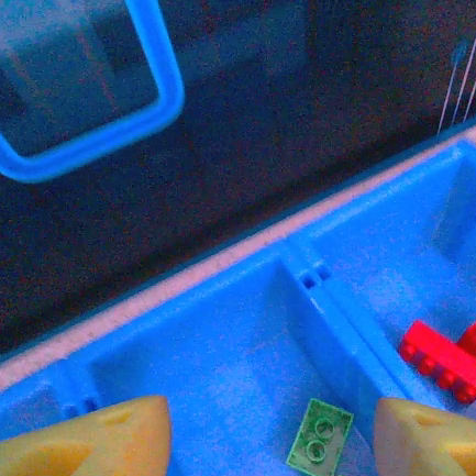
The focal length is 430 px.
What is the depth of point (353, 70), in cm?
35.1
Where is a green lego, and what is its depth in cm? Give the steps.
Location: (325, 425)
Opposite edges: (308, 473), (334, 407)
Apparent size = √((334 - 308)² + (473 - 407)²) = 71 px
True size ≈ 4.7 cm
Distance from the camera = focal length × true size / apparent size = 430 × 4.7 / 71 = 28.5 cm
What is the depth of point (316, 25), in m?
0.30
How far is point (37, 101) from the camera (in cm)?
25.2
